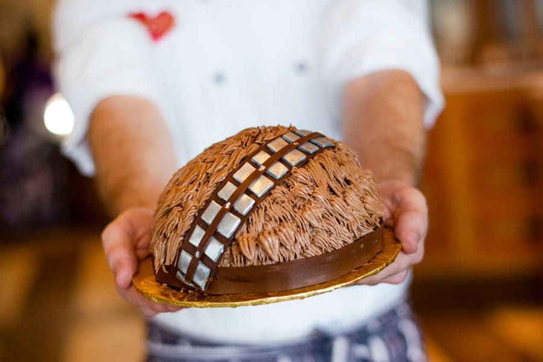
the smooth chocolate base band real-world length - 19.9 cm
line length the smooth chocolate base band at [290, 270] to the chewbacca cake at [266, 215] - 5.3 cm
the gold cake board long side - 22.4 cm
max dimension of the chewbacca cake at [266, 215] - 20.7 cm
